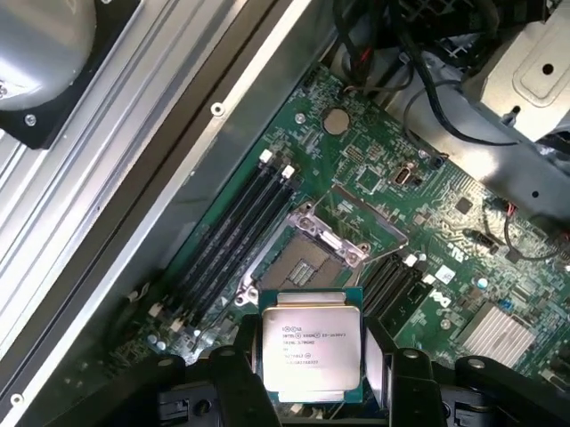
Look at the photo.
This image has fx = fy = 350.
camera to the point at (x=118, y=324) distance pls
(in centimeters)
27.0

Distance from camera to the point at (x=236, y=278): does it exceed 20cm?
yes

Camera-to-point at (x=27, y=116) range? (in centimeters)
29.5

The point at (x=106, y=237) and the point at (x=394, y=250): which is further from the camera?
point at (x=394, y=250)

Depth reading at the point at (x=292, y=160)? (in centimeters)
28.1

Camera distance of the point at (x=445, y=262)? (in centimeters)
28.6

